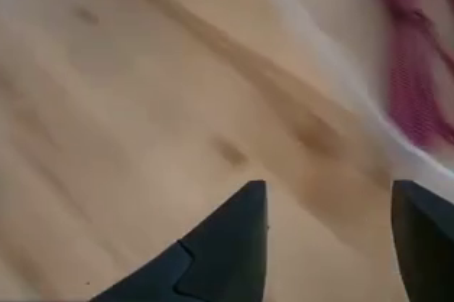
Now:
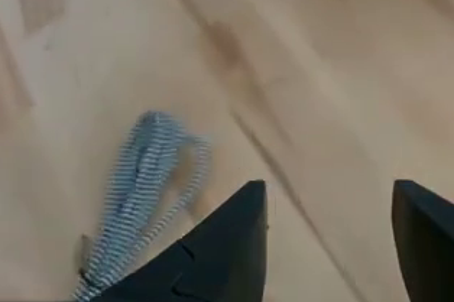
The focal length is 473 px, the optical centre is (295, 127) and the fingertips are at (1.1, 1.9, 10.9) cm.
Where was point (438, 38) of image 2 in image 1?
[173, 44]
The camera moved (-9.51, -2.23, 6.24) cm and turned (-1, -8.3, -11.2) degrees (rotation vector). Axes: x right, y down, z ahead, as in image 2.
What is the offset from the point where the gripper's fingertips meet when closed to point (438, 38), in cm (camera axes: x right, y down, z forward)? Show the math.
Same point in image 1: (173, 44)
Lens distortion: small
With the camera's turn undone = (173, 44) rotated by (1, 8.3, 11.2) degrees = (262, 22)
Disparity in x = 262 − 438 = -176 px
Pixels from centre = 262 − 295 = -33 px
Depth = (focal length × move right − pixels from centre × move ahead) / disparity = (473 × (-9.51) − (-33) × 6.24) / (-176) = (-4498.23 − (-205.92)) / (-176) = -4292.31 / (-176) = 24.4 cm
Right of the camera = (x − centre x) × depth / focal length = (438 − 295) × 24.4 / 473 = 7.4 cm
Down from the camera = (y − centre y) × depth / focal length = (38 − 127) × 24.4 / 473 = -4.6 cm
Offset = (right, down, depth) − fingertips = (7.4, -4.6, 24.4) − (1.1, 1.9, 10.9) = (6.3, -6.5, 13.5) cm
Would closing now pinch that exact spot? no
